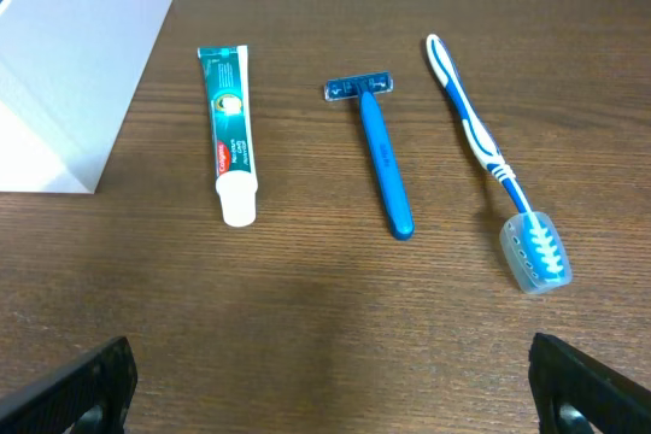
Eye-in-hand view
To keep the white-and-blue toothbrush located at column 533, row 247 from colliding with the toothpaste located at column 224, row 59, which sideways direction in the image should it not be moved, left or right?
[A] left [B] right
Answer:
[A] left
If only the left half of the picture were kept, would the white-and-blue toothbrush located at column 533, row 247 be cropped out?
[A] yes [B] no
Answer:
[A] yes
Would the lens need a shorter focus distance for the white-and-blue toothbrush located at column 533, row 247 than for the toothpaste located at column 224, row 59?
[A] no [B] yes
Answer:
[B] yes
